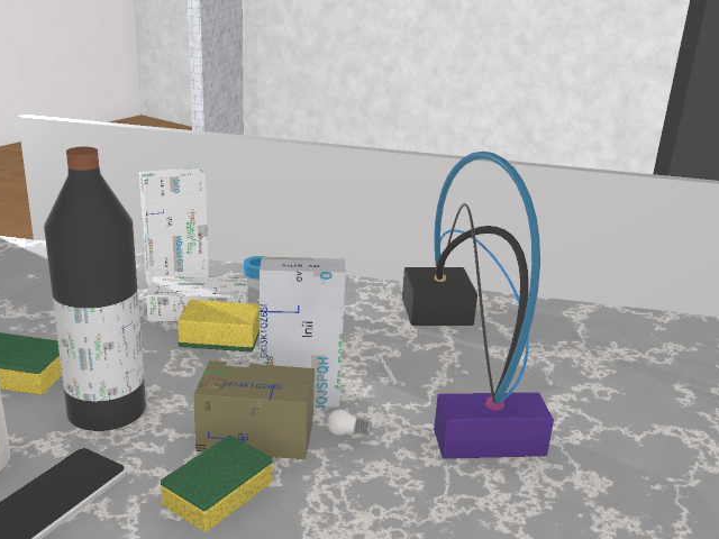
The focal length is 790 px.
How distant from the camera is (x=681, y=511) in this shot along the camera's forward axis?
2.667ft

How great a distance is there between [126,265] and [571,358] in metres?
0.61

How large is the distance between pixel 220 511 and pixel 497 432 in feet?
1.01

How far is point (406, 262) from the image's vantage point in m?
1.48

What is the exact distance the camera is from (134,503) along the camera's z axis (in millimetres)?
786

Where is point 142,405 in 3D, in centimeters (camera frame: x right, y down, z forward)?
(-25.2, 15.8, 91.9)

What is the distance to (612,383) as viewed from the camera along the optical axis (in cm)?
103.5

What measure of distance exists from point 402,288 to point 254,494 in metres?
0.50

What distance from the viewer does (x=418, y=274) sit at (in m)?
1.19

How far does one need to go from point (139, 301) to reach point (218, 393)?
0.39 meters

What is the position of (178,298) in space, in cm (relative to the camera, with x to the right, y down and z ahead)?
(-25.5, 4.0, 111.4)

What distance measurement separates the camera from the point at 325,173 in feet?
4.69

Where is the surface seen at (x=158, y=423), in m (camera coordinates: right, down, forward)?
(-0.229, 0.177, 0.908)

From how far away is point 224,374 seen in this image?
872 mm

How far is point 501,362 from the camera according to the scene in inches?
42.16

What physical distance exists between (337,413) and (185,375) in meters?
0.23

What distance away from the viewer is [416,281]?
45.83 inches

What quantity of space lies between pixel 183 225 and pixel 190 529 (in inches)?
21.45
